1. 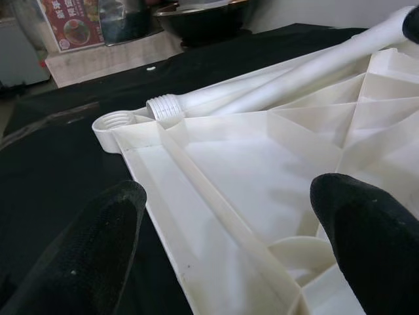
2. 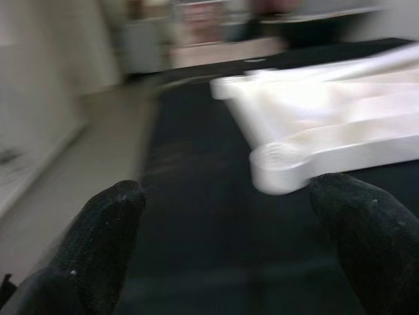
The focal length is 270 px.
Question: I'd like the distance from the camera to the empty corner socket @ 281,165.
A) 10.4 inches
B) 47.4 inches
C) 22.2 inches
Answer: A

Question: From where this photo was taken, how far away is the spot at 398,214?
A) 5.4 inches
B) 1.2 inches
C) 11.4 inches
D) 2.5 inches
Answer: D

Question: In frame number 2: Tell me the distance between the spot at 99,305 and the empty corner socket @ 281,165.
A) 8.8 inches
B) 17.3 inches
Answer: A

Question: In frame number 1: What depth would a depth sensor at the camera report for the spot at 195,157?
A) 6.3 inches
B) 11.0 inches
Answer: B

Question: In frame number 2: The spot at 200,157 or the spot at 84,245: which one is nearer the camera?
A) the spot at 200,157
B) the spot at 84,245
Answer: B

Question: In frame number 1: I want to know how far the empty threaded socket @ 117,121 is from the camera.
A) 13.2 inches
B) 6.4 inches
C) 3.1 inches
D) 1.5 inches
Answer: A

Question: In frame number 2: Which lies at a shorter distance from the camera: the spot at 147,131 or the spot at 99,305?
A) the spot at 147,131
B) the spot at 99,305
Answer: B

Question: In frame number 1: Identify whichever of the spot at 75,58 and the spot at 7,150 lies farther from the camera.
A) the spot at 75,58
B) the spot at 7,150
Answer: A

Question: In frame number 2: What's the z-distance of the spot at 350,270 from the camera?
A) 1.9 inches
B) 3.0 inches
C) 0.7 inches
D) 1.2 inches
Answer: B

